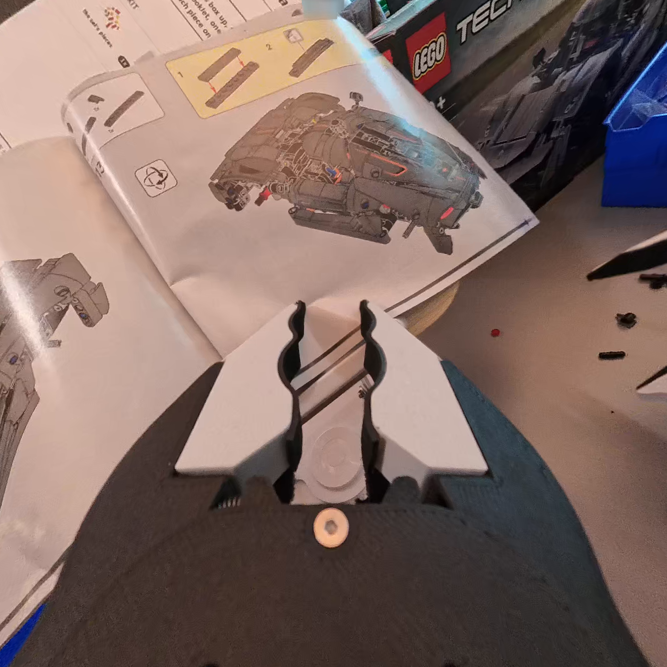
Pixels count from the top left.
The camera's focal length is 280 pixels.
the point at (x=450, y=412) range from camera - 7.5 cm
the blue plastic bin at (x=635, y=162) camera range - 29.3 cm
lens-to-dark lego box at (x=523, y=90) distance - 28.6 cm
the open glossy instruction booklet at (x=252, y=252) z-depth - 13.9 cm
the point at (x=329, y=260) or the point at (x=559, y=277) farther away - the point at (x=559, y=277)
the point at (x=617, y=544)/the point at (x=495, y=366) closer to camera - the point at (x=617, y=544)
